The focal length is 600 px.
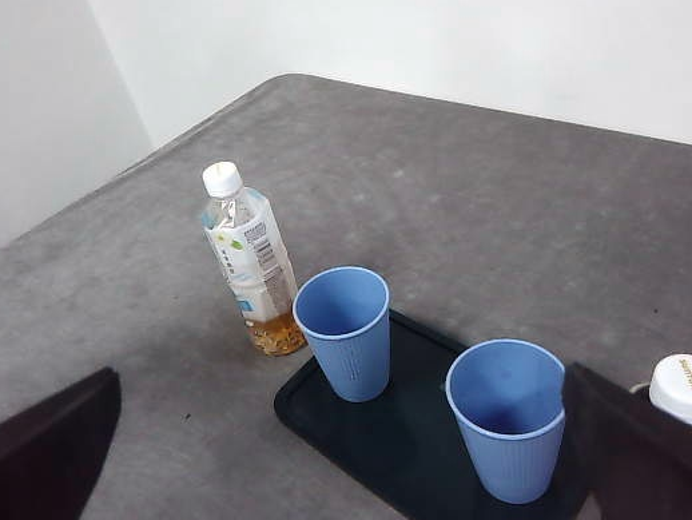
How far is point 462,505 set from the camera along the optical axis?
1.543 feet

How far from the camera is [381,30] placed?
924 mm

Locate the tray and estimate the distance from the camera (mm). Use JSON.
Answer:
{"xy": [410, 457], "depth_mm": 507}

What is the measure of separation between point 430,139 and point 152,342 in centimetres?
46.8

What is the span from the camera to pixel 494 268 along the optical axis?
65.2cm

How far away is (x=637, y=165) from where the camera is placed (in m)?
0.734

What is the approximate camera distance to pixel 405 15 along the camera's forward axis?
882 millimetres

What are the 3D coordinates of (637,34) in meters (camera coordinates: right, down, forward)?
(0.343, -0.266, 0.706)

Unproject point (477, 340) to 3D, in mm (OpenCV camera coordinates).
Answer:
(127, 77, 587)

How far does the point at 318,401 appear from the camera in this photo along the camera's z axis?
0.565m

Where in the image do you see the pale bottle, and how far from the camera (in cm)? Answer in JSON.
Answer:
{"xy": [247, 262], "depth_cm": 53.7}

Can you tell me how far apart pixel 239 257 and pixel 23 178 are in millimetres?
962

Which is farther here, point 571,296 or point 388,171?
point 388,171

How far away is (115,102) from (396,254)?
0.982 metres

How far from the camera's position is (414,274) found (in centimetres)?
66.7

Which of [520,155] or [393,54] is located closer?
[520,155]

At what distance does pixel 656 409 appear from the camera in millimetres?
102

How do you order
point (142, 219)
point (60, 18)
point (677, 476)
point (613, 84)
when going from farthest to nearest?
1. point (60, 18)
2. point (142, 219)
3. point (613, 84)
4. point (677, 476)

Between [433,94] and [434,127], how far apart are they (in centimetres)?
9.3
